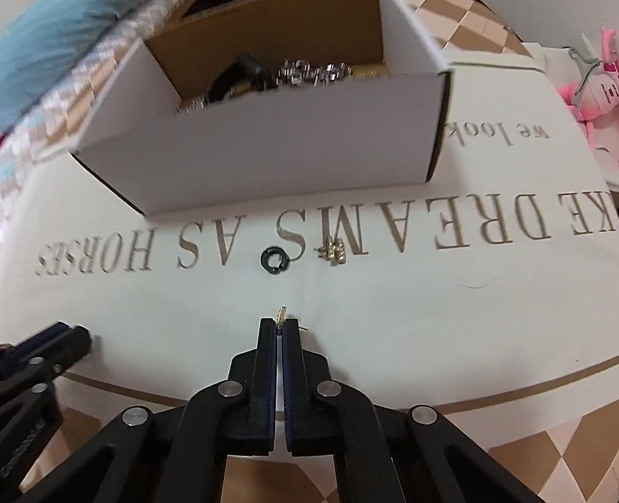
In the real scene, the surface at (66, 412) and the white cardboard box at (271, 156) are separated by 20.8cm, point to point.
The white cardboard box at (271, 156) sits 13.3cm from the camera.
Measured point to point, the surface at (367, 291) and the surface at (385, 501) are 10.0cm apart.
